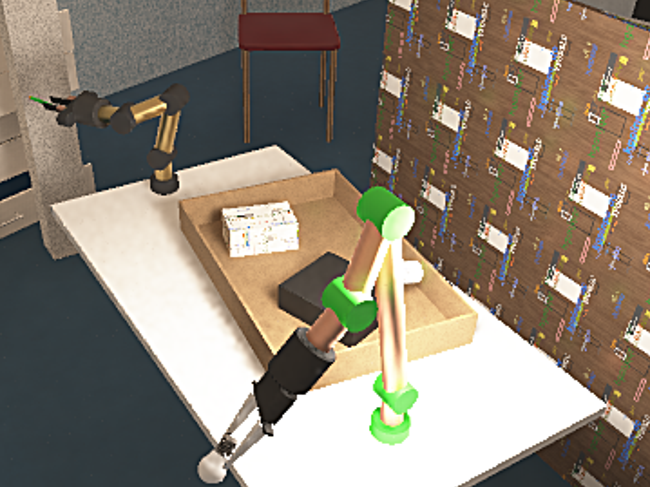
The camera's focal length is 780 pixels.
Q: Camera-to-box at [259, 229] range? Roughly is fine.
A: That's 169 centimeters.
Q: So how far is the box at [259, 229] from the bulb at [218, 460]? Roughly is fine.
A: My estimate is 69 centimeters.
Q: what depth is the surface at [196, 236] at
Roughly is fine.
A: 168 centimeters from the camera.
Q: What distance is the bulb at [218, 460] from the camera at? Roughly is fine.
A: The depth is 109 centimeters.
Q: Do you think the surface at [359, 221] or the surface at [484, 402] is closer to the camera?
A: The surface at [484, 402] is nearer.
